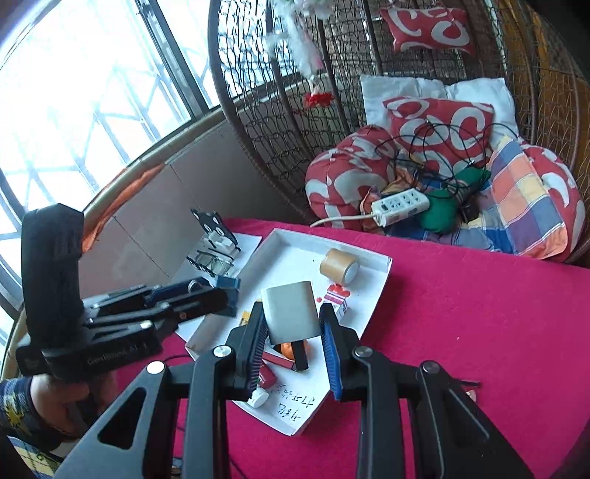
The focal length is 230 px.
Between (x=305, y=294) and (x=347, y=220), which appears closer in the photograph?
(x=305, y=294)

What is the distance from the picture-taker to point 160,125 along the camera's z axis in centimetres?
61.0

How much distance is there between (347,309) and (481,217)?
389 mm

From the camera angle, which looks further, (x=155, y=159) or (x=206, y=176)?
(x=206, y=176)

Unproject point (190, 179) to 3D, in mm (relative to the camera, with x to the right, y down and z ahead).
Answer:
(-274, -186, 549)

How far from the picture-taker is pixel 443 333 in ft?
0.857

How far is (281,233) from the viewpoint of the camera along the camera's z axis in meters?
0.471

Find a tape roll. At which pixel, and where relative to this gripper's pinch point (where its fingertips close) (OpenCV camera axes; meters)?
(338, 266), offset (0.071, -0.008, 0.223)

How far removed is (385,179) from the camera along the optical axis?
507 mm

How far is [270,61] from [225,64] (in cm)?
16.4

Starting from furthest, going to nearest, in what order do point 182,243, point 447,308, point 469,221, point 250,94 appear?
point 182,243 → point 250,94 → point 469,221 → point 447,308

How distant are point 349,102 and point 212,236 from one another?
25.18 inches

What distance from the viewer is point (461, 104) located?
1.495 ft

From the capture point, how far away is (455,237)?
0.390 metres

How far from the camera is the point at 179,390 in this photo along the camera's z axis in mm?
61

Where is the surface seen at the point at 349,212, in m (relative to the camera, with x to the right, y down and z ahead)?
(0.117, -0.075, 0.461)

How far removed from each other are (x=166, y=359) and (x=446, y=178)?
0.870m

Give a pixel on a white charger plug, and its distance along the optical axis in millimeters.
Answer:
[290, 313], 102 millimeters

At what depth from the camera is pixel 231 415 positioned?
27.8cm
